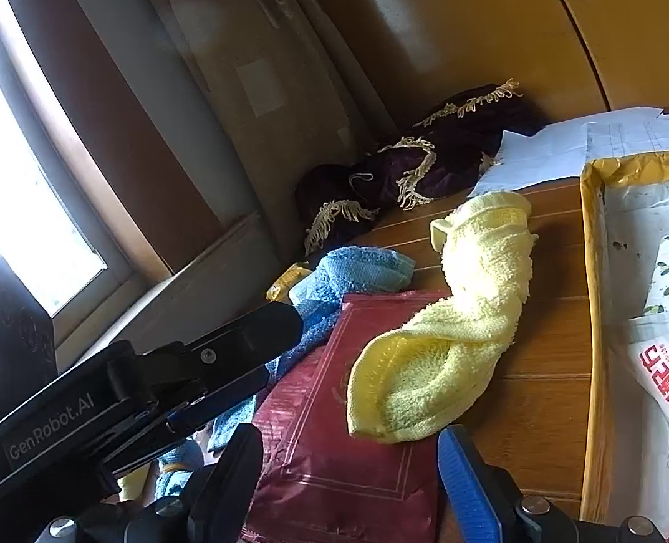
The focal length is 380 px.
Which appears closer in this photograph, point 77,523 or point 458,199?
point 77,523

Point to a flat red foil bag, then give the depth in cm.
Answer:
(346,494), 14.4 cm

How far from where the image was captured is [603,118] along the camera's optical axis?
44.1 cm

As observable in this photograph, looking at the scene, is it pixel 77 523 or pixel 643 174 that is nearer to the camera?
pixel 77 523

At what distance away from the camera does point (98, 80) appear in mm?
396

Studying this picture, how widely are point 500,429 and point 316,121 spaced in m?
0.53

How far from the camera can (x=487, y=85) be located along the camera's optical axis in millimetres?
533

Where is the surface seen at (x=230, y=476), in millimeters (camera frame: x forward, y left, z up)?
(83, 26, -50)

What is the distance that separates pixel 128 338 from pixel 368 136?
0.53 metres

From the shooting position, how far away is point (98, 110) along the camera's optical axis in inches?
15.60

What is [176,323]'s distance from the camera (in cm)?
42.9

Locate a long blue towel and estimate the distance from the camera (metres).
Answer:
(355, 277), 0.290 metres

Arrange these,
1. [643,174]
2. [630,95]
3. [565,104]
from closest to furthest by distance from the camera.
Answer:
[643,174] < [630,95] < [565,104]

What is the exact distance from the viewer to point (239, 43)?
19.20 inches

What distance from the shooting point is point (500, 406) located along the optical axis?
6.51 inches

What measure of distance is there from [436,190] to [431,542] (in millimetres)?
412

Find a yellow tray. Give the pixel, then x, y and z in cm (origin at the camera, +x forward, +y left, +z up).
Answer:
(600, 336), at (11.2, -9.5, -2.0)

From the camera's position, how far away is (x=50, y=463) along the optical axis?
0.07 metres

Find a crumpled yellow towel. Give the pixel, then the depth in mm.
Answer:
[455, 326], 196 mm

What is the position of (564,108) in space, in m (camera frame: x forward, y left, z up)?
(0.520, -0.376, 0.291)

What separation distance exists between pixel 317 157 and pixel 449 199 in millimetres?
224
